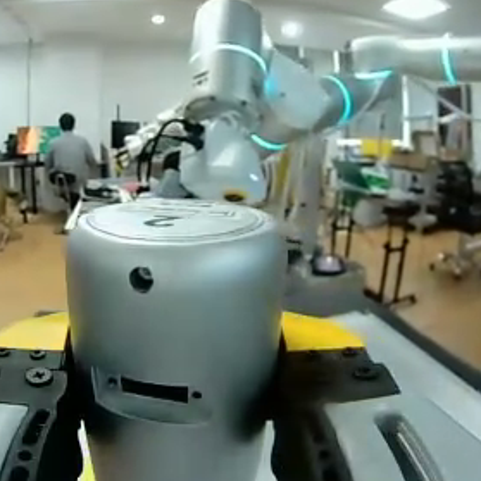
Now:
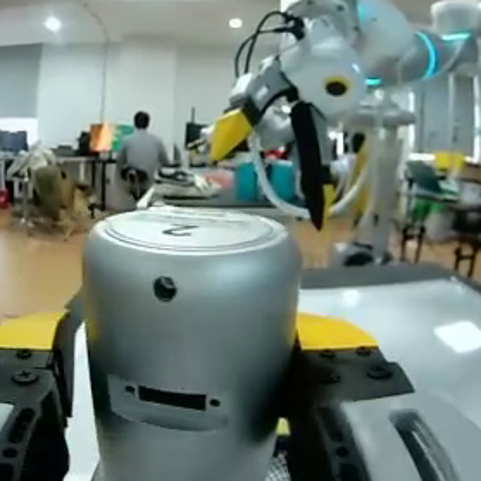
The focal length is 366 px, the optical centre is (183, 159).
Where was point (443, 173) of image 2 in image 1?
[372, 159]
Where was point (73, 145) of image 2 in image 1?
[1, 149]
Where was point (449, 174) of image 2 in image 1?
[377, 161]
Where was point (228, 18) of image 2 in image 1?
[151, 14]
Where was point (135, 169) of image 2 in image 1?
[63, 173]
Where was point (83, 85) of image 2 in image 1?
[8, 86]
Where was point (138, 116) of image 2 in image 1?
[64, 118]
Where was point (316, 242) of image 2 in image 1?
hidden
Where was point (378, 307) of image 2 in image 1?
hidden
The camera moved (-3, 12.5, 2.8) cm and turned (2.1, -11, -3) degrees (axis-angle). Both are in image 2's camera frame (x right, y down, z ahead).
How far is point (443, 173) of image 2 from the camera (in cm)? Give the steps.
In image 1: (372, 159)
Lens distortion: too large to triangulate
Depth ≈ 385.3 cm
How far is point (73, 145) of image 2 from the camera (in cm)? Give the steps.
In image 1: (1, 149)
Lens distortion: too large to triangulate
Depth ≈ 484.0 cm
